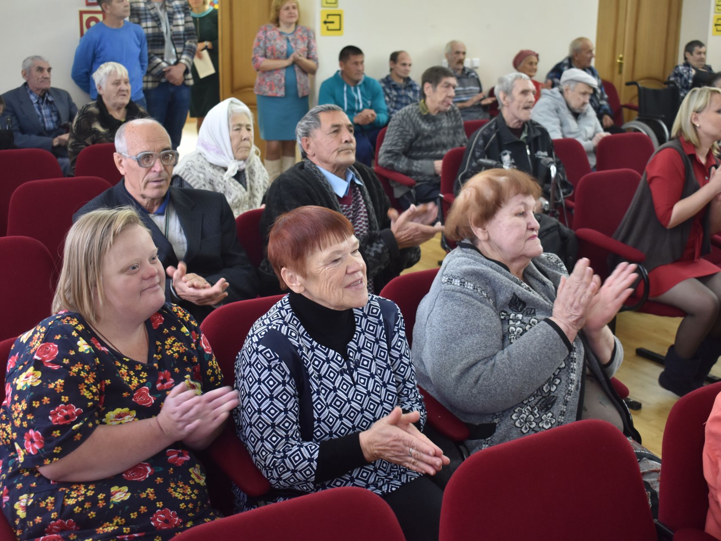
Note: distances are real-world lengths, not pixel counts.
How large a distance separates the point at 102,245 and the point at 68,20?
495 centimetres

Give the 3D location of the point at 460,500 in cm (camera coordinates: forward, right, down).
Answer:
(123, 17, 38)

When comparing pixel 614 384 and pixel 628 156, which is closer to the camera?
pixel 614 384

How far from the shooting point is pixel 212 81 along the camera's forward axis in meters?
7.52

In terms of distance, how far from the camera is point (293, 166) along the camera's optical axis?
9.25 feet

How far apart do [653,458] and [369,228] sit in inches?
56.5

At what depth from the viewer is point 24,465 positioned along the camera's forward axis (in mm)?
1429

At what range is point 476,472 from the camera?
4.08 feet

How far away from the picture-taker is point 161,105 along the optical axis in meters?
6.24

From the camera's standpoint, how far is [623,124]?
7586 millimetres

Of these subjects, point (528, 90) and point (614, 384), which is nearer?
point (614, 384)

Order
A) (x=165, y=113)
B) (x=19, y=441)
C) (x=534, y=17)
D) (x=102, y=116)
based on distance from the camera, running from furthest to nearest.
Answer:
(x=534, y=17)
(x=165, y=113)
(x=102, y=116)
(x=19, y=441)

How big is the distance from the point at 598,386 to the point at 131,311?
52.5 inches

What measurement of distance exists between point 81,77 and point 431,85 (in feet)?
9.04

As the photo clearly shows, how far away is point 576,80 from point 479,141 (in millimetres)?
1717

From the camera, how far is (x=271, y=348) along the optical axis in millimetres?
1669

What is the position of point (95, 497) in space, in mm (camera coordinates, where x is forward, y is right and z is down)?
(1473, -530, 455)

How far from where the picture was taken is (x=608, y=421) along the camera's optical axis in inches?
82.2

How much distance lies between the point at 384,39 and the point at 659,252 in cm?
432

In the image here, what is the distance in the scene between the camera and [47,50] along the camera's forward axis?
5776mm

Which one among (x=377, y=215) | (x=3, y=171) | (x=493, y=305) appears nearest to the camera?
(x=493, y=305)

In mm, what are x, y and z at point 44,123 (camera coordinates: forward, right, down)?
(5333, -2290, -1067)

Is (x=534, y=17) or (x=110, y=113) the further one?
(x=534, y=17)
